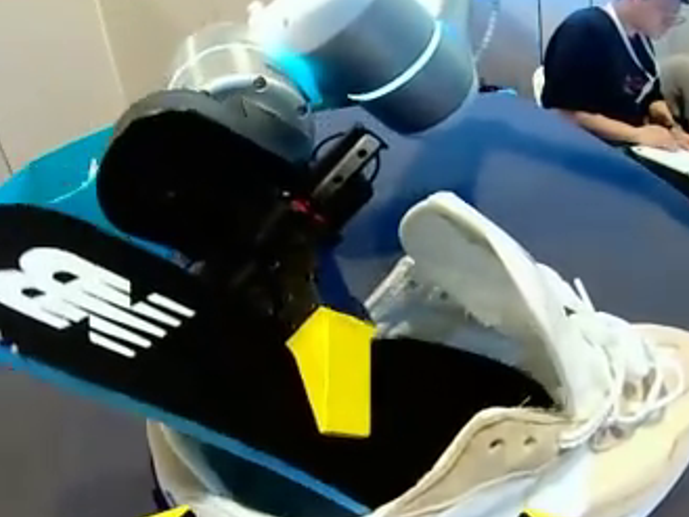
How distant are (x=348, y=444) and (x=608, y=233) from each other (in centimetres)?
38.6

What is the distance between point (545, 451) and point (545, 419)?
0.036ft

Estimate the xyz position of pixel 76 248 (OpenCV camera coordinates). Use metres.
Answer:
(-0.077, -0.007, 0.112)

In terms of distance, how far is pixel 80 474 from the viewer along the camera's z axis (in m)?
0.243

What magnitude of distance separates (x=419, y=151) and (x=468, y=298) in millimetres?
513

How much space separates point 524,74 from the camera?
1892 millimetres

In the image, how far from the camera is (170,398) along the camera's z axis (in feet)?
0.322

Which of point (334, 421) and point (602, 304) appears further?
point (602, 304)

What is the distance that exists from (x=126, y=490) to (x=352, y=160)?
238 mm

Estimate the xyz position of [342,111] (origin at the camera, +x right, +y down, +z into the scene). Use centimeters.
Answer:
(-0.6, -31.6, 91.5)

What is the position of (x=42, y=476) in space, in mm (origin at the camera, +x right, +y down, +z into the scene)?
(-229, 147, 243)

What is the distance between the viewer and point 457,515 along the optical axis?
121 millimetres

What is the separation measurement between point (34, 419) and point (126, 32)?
8.460ft

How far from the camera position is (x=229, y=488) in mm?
128

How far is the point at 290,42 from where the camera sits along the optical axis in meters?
0.262

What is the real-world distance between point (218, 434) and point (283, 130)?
0.567 feet

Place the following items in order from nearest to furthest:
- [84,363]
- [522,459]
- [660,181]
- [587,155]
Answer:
[84,363], [522,459], [660,181], [587,155]

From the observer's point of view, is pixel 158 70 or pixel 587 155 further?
pixel 158 70

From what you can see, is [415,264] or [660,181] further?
[660,181]

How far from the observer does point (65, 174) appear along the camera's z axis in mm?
634

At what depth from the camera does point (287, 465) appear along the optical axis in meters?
0.109

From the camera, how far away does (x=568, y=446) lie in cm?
12.2

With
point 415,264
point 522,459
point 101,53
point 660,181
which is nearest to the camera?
point 522,459
